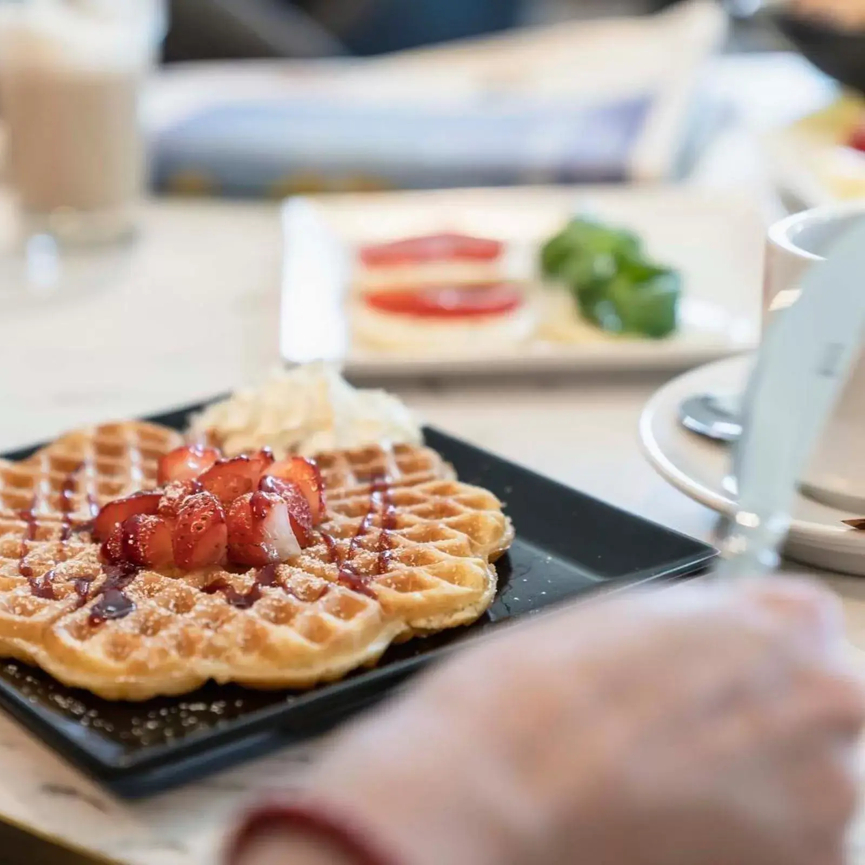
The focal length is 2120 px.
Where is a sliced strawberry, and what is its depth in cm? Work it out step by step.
Location: (200, 532)
Edges: (192, 570), (205, 493)
Apparent size = sqrt((205 - 192)**2 + (570 - 493)**2) = 78 px
True size ~ 2.3 cm
Depth = focal length * true size / apparent size = 2120 * 2.3 / 78 = 62.5 cm
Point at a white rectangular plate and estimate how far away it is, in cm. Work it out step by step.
Location: (525, 226)
Edges: (284, 277), (759, 268)
Apparent size = sqrt((759 - 284)**2 + (277 - 268)**2) = 475 px
True size ~ 22.4 cm
Depth = focal length * true size / apparent size = 2120 * 22.4 / 475 = 100.0 cm
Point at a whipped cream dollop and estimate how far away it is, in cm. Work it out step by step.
Location: (306, 415)
Edges: (192, 418), (412, 415)
Apparent size = sqrt((412 - 192)**2 + (418 - 415)**2) = 220 px
True size ~ 7.7 cm
Depth = focal length * true size / apparent size = 2120 * 7.7 / 220 = 74.2 cm
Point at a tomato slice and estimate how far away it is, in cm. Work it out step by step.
Location: (448, 301)
Edges: (366, 303), (521, 298)
Apparent size = sqrt((521 - 366)**2 + (303 - 298)**2) = 155 px
True size ~ 6.7 cm
Depth = focal length * true size / apparent size = 2120 * 6.7 / 155 = 91.6 cm
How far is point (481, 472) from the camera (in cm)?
72.4
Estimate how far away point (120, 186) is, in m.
1.09
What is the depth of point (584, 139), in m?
1.13
